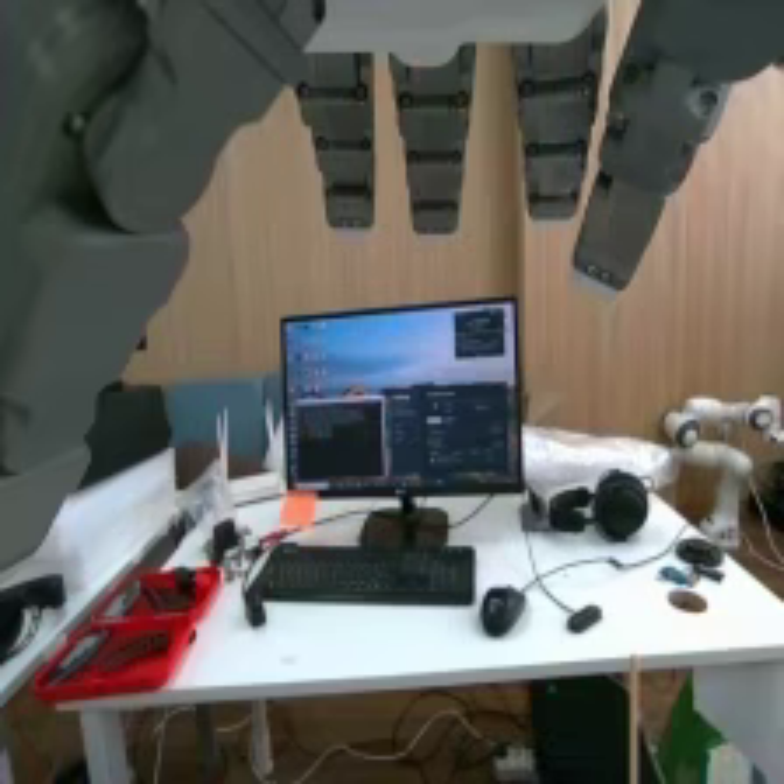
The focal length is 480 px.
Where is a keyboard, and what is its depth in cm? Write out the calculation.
Position in the image: (292, 572)
Edge pixels: (264, 572), (474, 576)
Span in the image = √((474 - 264)² + (576 - 572)²) = 210 px
True span ≈ 42.8 cm
Depth = focal length · true span / span in the image = 480 · 42.8 / 210 = 97.8 cm
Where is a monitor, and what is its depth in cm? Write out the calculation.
Position in the image: (404, 404)
Edge pixels: (284, 415), (518, 400)
Span in the image = √((518 - 284)² + (415 - 400)²) = 234 px
True span ≈ 53.5 cm
Depth = focal length · true span / span in the image = 480 · 53.5 / 234 = 109.7 cm
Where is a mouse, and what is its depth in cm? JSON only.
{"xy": [502, 607], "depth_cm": 79.3}
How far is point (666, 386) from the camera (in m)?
2.610
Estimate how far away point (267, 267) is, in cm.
273.7
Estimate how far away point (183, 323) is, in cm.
277.7
